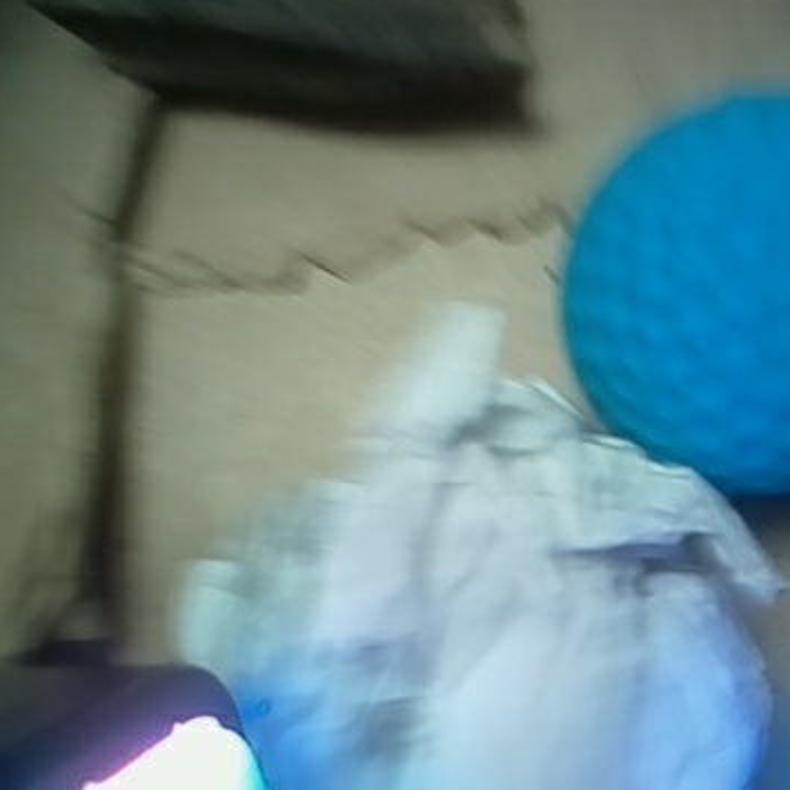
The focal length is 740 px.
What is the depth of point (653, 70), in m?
0.099
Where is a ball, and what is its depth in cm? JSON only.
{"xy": [775, 285], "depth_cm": 6.2}
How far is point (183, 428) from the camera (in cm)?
9.6
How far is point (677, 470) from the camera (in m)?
0.067
